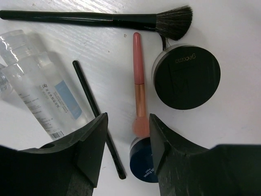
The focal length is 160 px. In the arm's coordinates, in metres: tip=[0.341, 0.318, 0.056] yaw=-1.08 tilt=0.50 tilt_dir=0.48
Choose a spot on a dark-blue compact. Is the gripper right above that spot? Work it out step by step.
Dark-blue compact: at (143, 163)
Spot straight below the gripper: (129, 100)
Offset right in the image ≈ 0.016 m
Offset up in the image ≈ -0.073 m
Image right, in the arm's axes = (cos(yaw), sin(yaw)) = (cos(-1.08), sin(-1.08)) = (0.471, -0.882)
Image up, in the arm's axes = (-sin(yaw), cos(yaw)) = (0.882, 0.471)
Move = offset right × image right + offset up × image up = 0.016 × (0.471, -0.882) + (-0.073) × (0.882, 0.471) = (-0.057, -0.048) m
Goal = tip + move = (0.341, 0.318) + (-0.057, -0.048) = (0.284, 0.270) m
Length of the move = √((-0.057)² + (-0.048)²) = 0.075 m
Lined up (within 0.02 m)? 0.075 ≥ 0.02, so no
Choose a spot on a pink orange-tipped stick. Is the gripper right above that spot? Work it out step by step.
Pink orange-tipped stick: at (139, 87)
Spot straight below the gripper: (129, 100)
Offset right in the image ≈ 0.013 m
Offset up in the image ≈ 0.017 m
Image right, in the arm's axes = (cos(yaw), sin(yaw)) = (cos(-1.08), sin(-1.08)) = (0.471, -0.882)
Image up, in the arm's axes = (-sin(yaw), cos(yaw)) = (0.882, 0.471)
Move = offset right × image right + offset up × image up = 0.013 × (0.471, -0.882) + 0.017 × (0.882, 0.471) = (0.021, -0.003) m
Goal = tip + move = (0.341, 0.318) + (0.021, -0.003) = (0.362, 0.315) m
Length of the move = √(0.021² + (-0.003)²) = 0.021 m
Lined up (within 0.02 m)? 0.021 ≥ 0.02, so no
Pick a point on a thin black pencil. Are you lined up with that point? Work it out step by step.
Thin black pencil: at (95, 110)
Spot straight below the gripper: (129, 100)
Offset right in the image ≈ -0.038 m
Offset up in the image ≈ -0.010 m
Image right, in the arm's axes = (cos(yaw), sin(yaw)) = (cos(-1.08), sin(-1.08)) = (0.471, -0.882)
Image up, in the arm's axes = (-sin(yaw), cos(yaw)) = (0.882, 0.471)
Move = offset right × image right + offset up × image up = -0.038 × (0.471, -0.882) + (-0.010) × (0.882, 0.471) = (-0.027, 0.029) m
Goal = tip + move = (0.341, 0.318) + (-0.027, 0.029) = (0.314, 0.347) m
Length of the move = √((-0.027)² + 0.029²) = 0.040 m
Lined up (within 0.02 m)? 0.040 ≥ 0.02, so no
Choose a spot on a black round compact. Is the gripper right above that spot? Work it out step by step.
Black round compact: at (186, 77)
Spot straight below the gripper: (129, 100)
Offset right in the image ≈ 0.056 m
Offset up in the image ≈ 0.035 m
Image right, in the arm's axes = (cos(yaw), sin(yaw)) = (cos(-1.08), sin(-1.08)) = (0.471, -0.882)
Image up, in the arm's axes = (-sin(yaw), cos(yaw)) = (0.882, 0.471)
Move = offset right × image right + offset up × image up = 0.056 × (0.471, -0.882) + 0.035 × (0.882, 0.471) = (0.057, -0.033) m
Goal = tip + move = (0.341, 0.318) + (0.057, -0.033) = (0.398, 0.285) m
Length of the move = √(0.057² + (-0.033)²) = 0.066 m
Lined up (within 0.02 m)? 0.066 ≥ 0.02, so no
